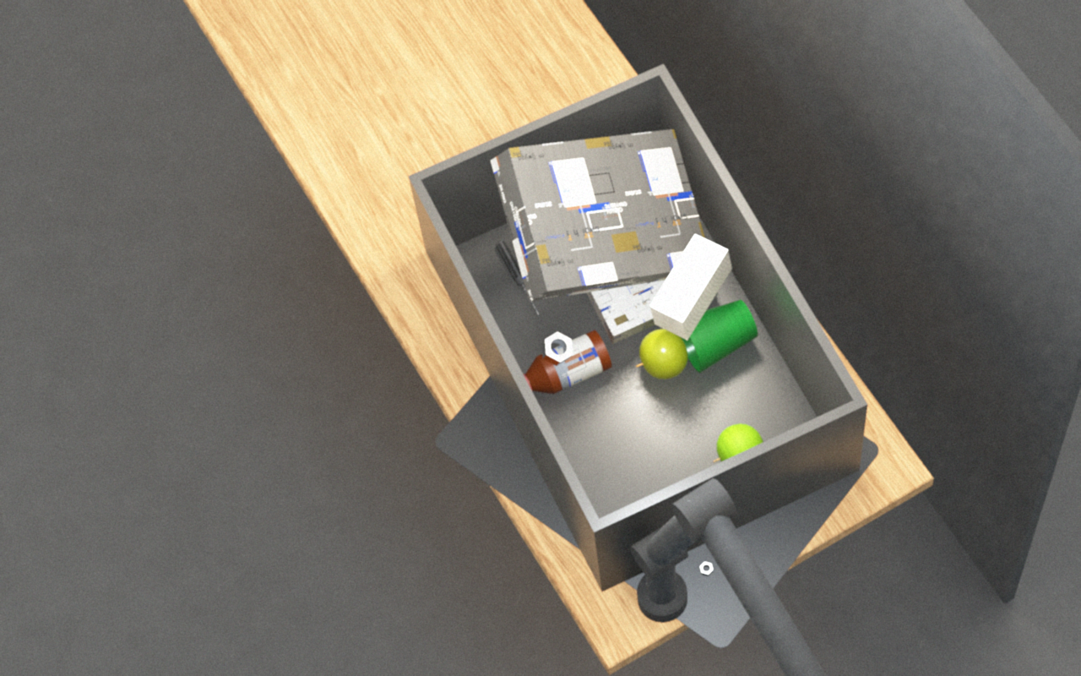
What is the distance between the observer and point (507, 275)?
3.470m

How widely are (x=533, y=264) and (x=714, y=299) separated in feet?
1.118

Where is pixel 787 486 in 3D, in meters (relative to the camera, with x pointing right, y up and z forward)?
(0.337, -0.202, 3.221)

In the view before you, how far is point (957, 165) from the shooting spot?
3.220m

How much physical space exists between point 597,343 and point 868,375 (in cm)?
87.4

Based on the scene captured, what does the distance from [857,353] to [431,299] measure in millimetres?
929

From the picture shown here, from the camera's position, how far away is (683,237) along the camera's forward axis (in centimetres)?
333.9

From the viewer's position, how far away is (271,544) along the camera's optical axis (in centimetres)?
416.6

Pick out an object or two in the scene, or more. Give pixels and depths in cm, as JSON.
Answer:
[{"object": "block", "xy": [691, 286], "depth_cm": 325.9}, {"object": "screwdriver", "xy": [512, 265], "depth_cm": 346.0}]

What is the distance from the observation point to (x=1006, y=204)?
3.134 m

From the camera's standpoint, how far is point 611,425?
10.992 ft

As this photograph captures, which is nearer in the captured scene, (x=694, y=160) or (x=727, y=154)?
(x=694, y=160)

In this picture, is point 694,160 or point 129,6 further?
point 129,6

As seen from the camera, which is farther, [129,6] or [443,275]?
[129,6]

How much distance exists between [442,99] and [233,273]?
0.935m

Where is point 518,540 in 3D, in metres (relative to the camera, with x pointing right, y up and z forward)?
(-0.039, -0.355, 4.137)

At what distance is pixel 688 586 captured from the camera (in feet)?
10.622

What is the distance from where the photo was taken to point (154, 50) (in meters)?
4.655
